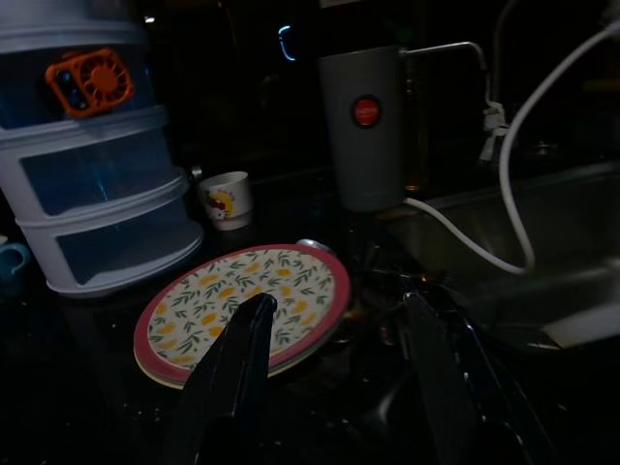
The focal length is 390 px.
In reality, the mug @ [230, 199] is 78 millimetres wide.
The distance from the camera to the mug @ [230, 199] comes out to 632 millimetres.
